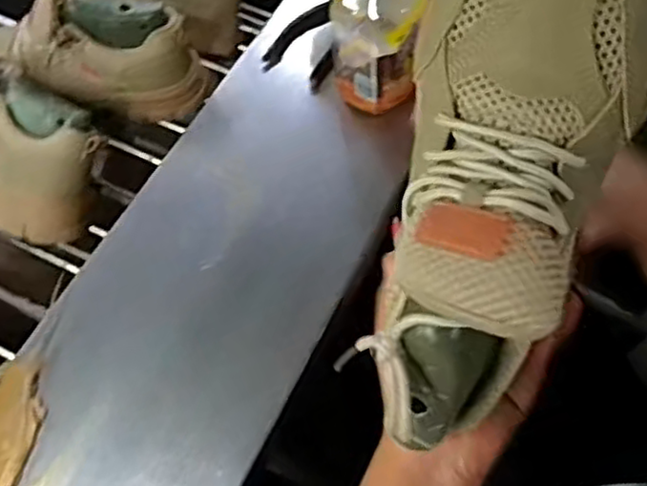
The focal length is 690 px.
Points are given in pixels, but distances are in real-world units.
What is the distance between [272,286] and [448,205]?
413 millimetres

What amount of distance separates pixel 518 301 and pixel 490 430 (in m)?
0.17

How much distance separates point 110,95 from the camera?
0.79 meters

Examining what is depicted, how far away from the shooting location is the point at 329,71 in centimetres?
76.5

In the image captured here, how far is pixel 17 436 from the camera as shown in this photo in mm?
633

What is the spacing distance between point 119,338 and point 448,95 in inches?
18.47

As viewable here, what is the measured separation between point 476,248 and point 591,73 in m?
0.08

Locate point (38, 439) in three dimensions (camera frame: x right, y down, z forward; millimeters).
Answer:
(-238, 162, 634)

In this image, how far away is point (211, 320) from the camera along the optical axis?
67.4cm

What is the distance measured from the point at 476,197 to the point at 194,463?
0.43 metres

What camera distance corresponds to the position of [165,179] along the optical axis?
2.428 feet

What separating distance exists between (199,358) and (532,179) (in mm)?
454

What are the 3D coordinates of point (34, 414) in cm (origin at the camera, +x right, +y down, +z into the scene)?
(-24.4, 14.3, 64.0)

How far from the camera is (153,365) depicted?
25.88 inches

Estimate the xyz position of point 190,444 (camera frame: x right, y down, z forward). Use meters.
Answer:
(-0.111, 0.168, 0.629)

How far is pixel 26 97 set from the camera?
2.410 feet

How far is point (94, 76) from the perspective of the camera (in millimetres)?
773

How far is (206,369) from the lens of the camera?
0.66 meters
